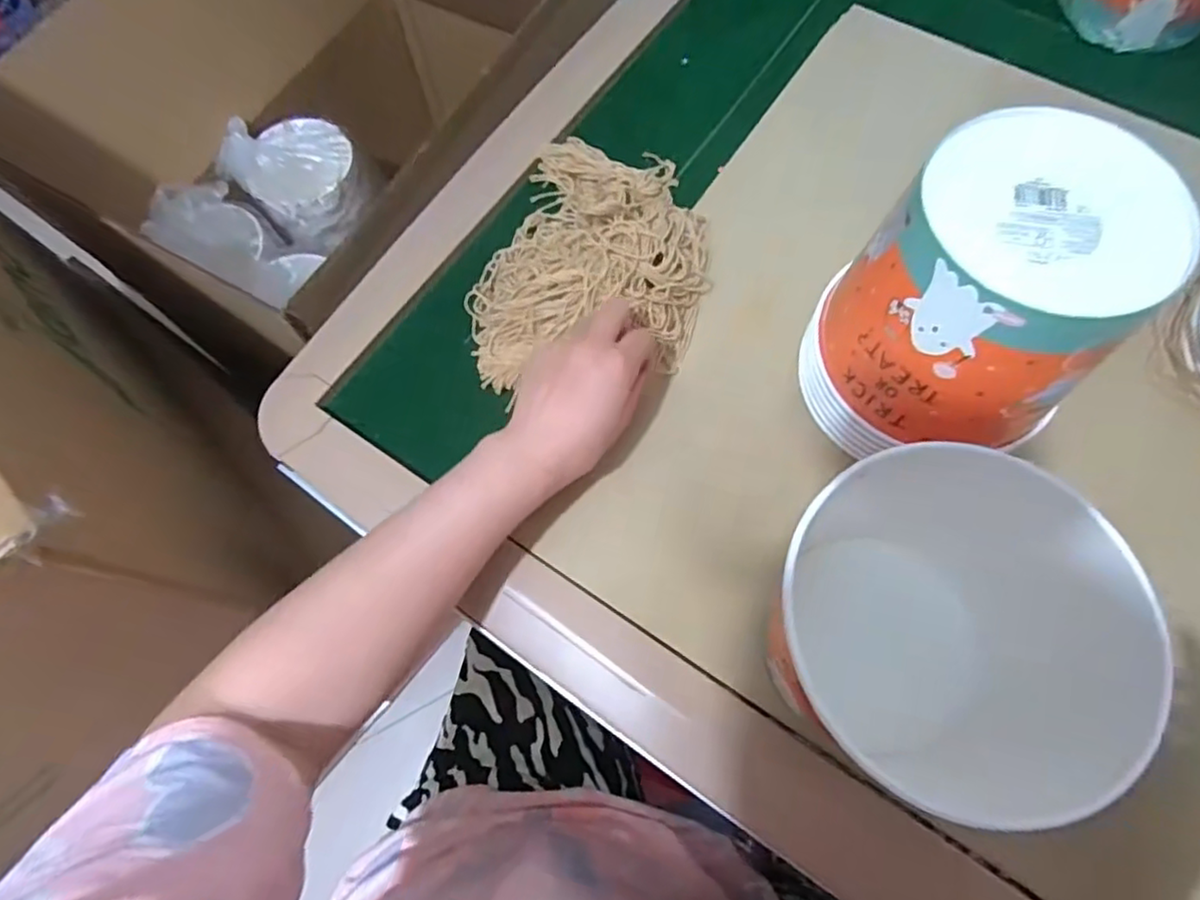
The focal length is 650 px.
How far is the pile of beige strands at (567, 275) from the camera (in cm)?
49.5
